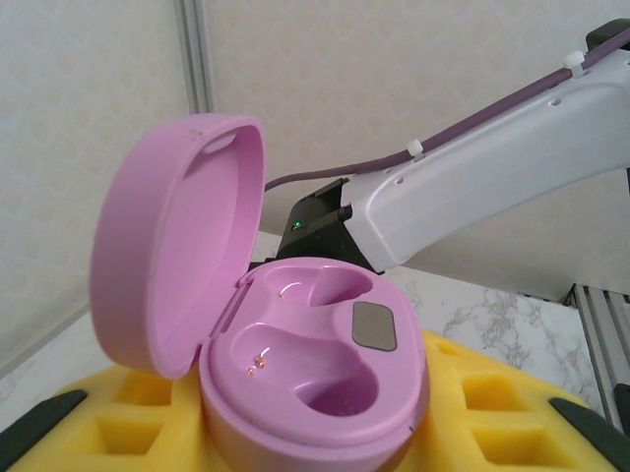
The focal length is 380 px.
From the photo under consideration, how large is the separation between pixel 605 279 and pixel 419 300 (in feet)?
1.063

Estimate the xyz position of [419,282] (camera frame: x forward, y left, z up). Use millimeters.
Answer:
(655, -182, -81)

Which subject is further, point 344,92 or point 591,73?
point 344,92

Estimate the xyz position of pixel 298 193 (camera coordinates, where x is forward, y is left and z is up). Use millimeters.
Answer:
(787, 29, 86)

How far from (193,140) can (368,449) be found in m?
0.048

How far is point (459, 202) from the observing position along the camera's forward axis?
232mm

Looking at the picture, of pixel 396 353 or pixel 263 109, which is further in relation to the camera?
pixel 263 109

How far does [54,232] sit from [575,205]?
780 millimetres

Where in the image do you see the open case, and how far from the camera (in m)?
[315,365], 0.066 m

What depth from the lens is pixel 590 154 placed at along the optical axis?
20.7 centimetres

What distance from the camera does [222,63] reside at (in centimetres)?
70.5

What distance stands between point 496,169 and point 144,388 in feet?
0.705

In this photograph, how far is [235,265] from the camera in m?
0.092

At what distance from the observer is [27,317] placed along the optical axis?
20.62 inches

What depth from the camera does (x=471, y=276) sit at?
73.2 centimetres

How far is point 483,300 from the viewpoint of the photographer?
0.620m

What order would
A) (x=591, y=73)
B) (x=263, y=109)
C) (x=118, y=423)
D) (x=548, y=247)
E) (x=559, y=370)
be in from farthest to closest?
1. (x=263, y=109)
2. (x=548, y=247)
3. (x=559, y=370)
4. (x=591, y=73)
5. (x=118, y=423)

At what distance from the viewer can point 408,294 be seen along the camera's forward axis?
62.9cm
